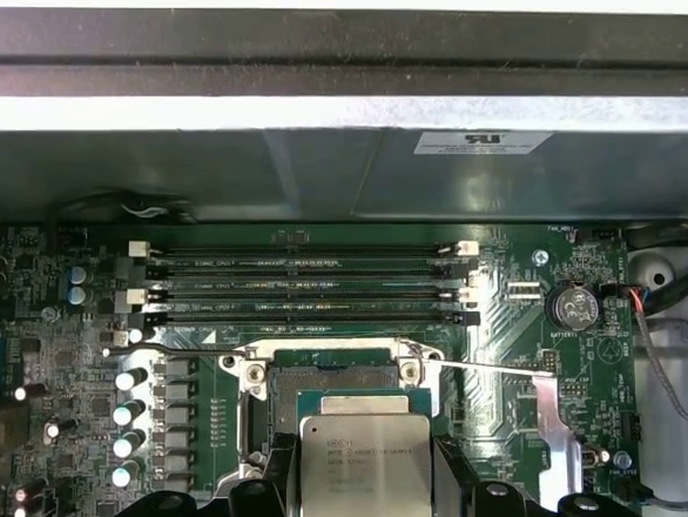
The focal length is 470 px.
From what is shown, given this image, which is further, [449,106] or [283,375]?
[283,375]

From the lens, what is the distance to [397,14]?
0.07 m

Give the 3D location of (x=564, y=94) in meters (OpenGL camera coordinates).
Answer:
(0.034, 0.025, -0.072)

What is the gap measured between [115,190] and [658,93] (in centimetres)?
16.5

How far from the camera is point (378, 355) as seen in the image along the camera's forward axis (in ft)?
0.70

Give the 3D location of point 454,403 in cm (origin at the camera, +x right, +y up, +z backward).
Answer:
(5.1, -6.7, -21.5)

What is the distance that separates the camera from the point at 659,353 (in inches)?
9.33

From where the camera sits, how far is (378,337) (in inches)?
8.43

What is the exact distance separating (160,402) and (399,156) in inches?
6.16

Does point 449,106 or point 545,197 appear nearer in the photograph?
point 449,106

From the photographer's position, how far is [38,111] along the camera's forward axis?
68mm

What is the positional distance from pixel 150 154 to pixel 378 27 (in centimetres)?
8.0

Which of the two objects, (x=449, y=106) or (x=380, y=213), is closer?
(x=449, y=106)

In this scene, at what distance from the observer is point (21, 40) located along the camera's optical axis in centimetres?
6.7

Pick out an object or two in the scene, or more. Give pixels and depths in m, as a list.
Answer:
- flat silver-grey square cpu [365,470]: 0.144 m

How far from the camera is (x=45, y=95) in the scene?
2.67 inches

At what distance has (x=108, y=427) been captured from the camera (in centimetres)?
20.6

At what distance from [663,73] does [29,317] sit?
0.24m
